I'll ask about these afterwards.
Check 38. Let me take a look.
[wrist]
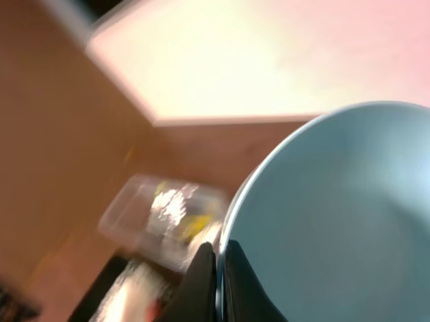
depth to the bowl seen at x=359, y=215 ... 12.9 centimetres
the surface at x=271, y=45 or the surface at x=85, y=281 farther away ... The surface at x=85, y=281
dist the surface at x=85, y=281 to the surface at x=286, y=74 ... 67.1 centimetres
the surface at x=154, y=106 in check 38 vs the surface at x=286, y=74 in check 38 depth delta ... 43.0 centimetres
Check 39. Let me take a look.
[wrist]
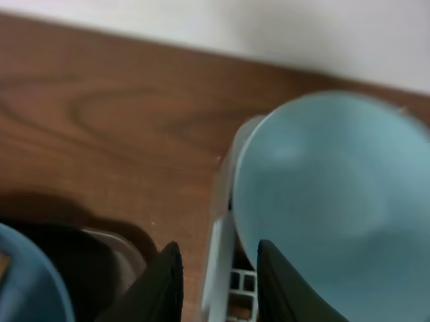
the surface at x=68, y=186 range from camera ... 27.3 centimetres
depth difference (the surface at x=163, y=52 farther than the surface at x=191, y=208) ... 5.7 centimetres
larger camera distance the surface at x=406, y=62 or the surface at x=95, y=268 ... The surface at x=406, y=62
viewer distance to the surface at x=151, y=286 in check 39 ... 6.5 centimetres
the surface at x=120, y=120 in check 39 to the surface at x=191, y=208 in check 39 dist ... 11.8 centimetres
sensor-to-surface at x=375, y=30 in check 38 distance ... 41.5 centimetres
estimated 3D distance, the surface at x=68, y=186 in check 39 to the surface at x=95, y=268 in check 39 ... 8.1 centimetres
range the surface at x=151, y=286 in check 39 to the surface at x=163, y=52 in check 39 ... 31.0 centimetres
